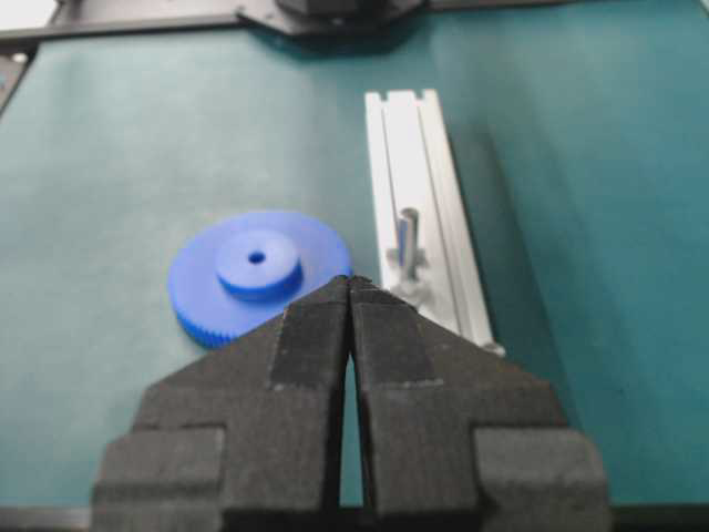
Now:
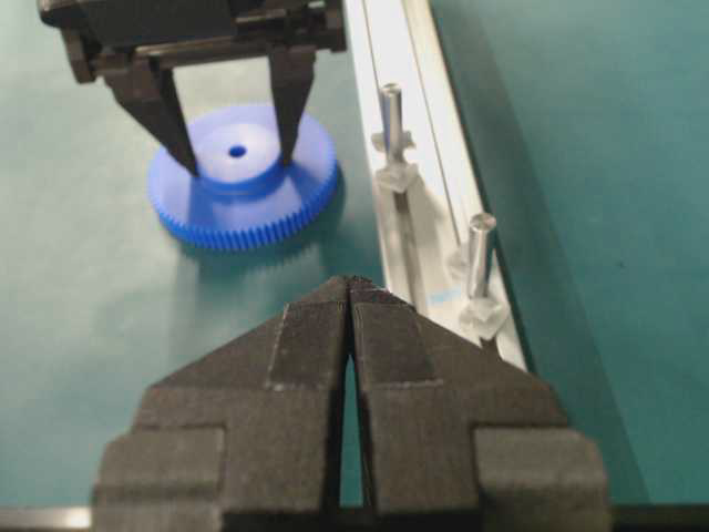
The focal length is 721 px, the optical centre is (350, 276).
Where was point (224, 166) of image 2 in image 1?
[243, 271]
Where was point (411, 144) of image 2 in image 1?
[425, 262]
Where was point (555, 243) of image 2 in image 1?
[558, 365]
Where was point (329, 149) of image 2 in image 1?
[345, 257]
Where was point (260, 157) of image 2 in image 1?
[279, 264]
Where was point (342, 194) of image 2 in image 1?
hidden
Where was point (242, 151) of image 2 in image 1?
[261, 257]
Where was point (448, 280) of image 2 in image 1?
hidden
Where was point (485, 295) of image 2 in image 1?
hidden
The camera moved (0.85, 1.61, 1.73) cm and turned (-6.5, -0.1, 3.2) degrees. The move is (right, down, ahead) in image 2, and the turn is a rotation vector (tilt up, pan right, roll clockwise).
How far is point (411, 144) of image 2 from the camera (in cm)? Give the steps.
In image 1: (425, 262)
Lens distortion: small
Without the rotation = (425, 262) rotated by (6.5, 0.1, -3.2) degrees = (424, 175)
Shift in y = 175 − 144 = 31 px
Pixels from centre = 175 − 276 = -101 px
Depth = (focal length × move down − pixels from centre × move ahead) / shift = (721 × 1.61 − (-101) × 1.73) / 31 = (1160.81 − (-174.73)) / 31 = 1335.54 / 31 = 43.1 cm
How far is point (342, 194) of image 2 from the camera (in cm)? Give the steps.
In image 1: hidden, so can't triangulate
Depth ≈ 44.6 cm
